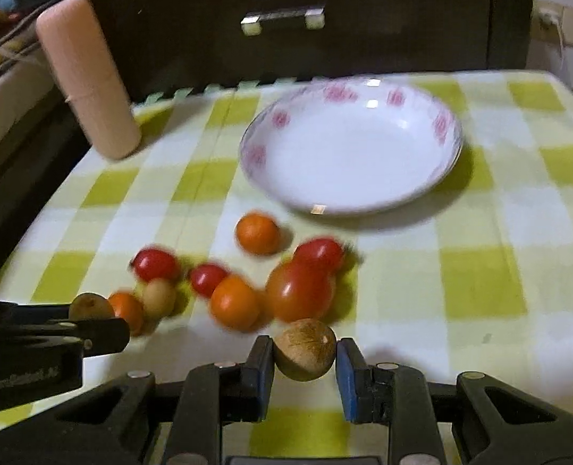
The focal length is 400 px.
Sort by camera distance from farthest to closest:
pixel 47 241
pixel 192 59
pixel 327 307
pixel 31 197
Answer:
pixel 192 59 → pixel 31 197 → pixel 47 241 → pixel 327 307

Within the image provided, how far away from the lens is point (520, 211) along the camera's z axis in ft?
0.87

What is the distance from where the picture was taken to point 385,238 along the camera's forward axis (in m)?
0.28

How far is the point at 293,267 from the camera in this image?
23.0cm

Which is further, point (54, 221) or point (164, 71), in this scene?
point (164, 71)

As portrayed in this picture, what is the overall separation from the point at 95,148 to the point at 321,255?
0.30 meters

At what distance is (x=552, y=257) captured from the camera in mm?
233

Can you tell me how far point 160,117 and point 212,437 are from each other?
1.499 feet

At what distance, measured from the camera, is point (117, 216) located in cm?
34.9

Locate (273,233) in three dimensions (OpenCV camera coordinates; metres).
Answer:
(-0.009, 0.001, 0.278)

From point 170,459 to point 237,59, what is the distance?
46.7cm

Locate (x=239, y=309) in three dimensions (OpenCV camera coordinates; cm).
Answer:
(-2.9, 4.6, 23.5)

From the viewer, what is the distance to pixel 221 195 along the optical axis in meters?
0.34

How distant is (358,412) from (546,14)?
85.6 cm

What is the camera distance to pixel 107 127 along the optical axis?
38.0cm

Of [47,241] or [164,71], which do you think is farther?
[164,71]

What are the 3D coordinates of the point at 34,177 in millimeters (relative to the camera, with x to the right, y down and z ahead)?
(-298, -69, 398)

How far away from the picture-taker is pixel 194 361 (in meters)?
0.24

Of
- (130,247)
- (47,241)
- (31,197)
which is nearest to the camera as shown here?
(130,247)

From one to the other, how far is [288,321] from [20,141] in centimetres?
38.7

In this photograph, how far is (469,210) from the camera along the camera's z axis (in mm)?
277

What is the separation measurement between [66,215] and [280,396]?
0.962ft

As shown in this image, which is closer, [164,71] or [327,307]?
[327,307]
